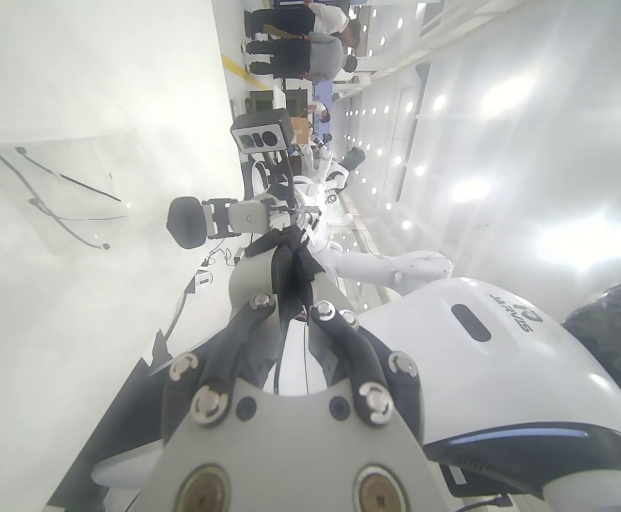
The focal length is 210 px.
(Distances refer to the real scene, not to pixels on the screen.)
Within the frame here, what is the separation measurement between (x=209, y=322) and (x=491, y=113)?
212.17 inches

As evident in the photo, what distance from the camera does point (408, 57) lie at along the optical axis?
15.259ft

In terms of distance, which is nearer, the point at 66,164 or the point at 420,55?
the point at 66,164

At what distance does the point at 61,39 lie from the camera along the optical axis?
20.4cm

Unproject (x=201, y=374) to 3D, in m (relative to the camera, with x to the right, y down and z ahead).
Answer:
(-0.032, 0.039, 0.070)

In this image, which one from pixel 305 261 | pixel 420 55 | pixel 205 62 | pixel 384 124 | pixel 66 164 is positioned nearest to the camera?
pixel 305 261

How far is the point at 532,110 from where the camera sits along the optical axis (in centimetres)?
321.9

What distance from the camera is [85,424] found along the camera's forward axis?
0.22 meters

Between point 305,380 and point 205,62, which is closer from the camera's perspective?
point 305,380

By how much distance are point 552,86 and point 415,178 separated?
8.190 feet

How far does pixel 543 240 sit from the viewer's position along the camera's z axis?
3302 mm

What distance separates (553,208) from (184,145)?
4839 millimetres

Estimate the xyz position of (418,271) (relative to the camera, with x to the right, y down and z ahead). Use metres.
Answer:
(0.292, 0.041, 0.527)

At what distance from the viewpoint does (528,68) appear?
3191 mm

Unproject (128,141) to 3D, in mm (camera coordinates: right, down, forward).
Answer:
(-219, -145, 278)

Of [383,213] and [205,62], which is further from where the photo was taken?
[383,213]

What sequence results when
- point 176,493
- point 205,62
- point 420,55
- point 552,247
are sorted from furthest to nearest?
point 420,55
point 552,247
point 205,62
point 176,493

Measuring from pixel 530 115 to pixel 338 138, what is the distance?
407.9 cm

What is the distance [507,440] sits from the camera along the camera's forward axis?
26.5cm

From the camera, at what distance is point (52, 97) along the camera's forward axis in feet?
0.64

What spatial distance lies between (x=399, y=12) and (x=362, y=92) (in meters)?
1.84

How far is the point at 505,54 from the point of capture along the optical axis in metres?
3.41

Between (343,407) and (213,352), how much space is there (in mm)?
44
